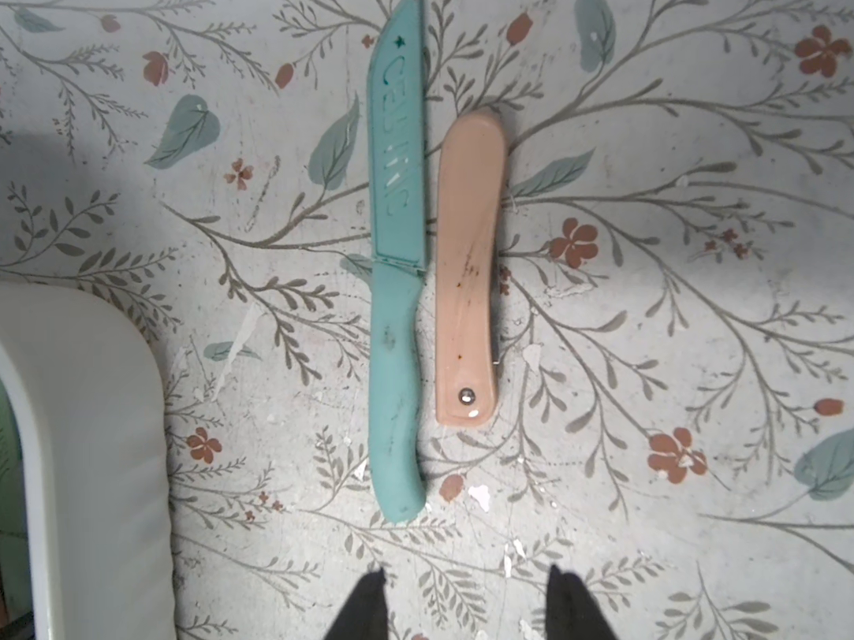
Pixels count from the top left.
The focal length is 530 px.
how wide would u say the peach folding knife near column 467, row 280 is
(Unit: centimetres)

2.0cm

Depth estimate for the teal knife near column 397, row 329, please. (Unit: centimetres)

18.7cm

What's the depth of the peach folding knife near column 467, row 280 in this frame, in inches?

7.1in

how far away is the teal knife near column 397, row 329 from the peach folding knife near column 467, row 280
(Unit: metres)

0.031m

